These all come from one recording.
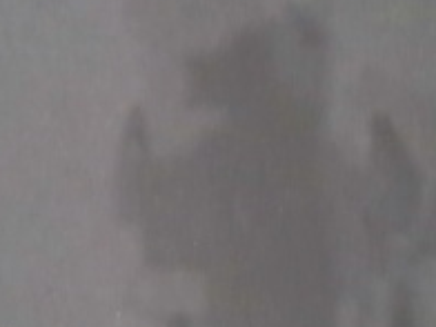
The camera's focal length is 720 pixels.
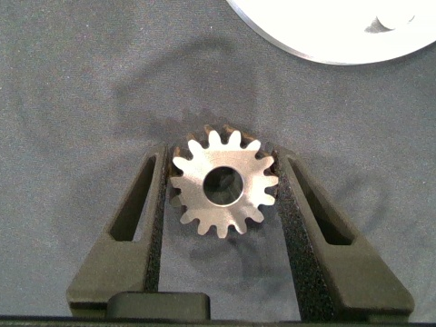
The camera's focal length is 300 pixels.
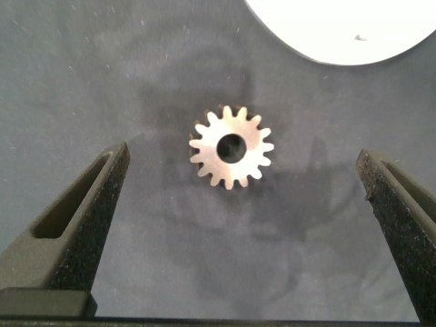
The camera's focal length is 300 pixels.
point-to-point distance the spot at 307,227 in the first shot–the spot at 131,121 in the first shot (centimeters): 9
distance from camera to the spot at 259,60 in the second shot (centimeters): 13
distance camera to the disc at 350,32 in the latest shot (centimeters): 16
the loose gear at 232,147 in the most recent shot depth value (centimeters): 16
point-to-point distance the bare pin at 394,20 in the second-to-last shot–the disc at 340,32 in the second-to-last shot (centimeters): 2
